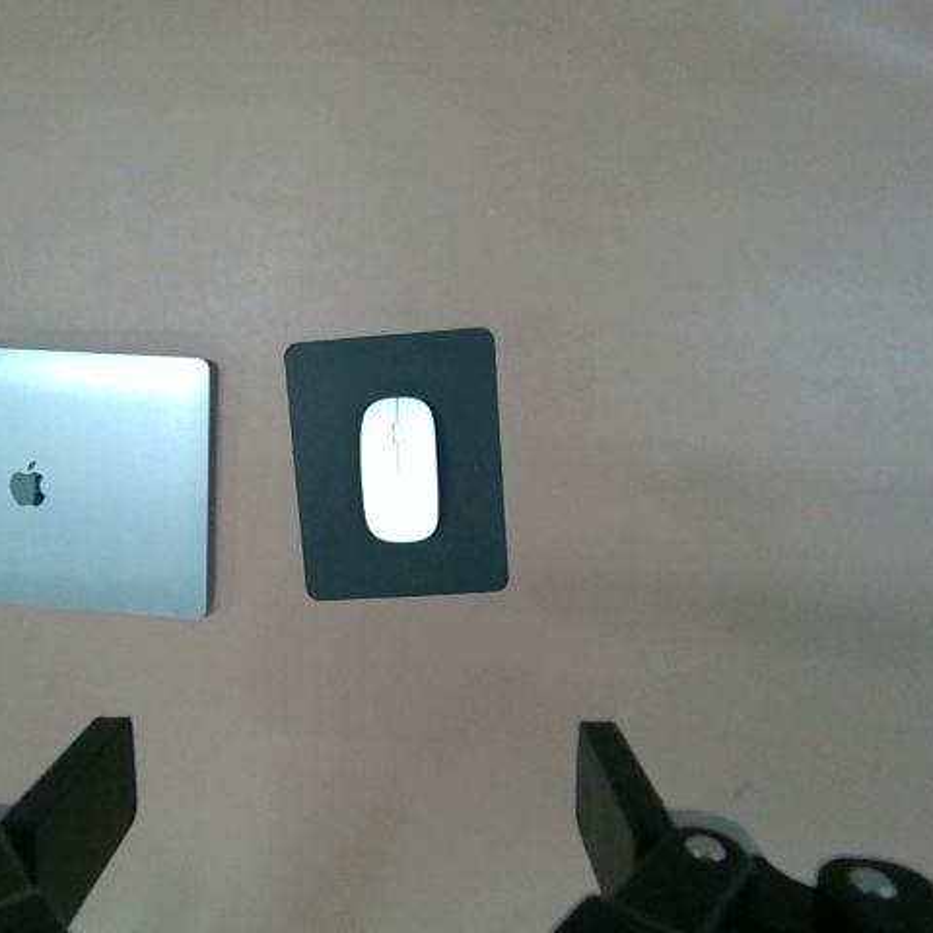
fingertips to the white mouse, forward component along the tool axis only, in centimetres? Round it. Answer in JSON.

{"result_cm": 42}

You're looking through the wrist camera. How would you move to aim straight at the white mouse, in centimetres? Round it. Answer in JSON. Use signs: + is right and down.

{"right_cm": 1, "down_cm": -6}

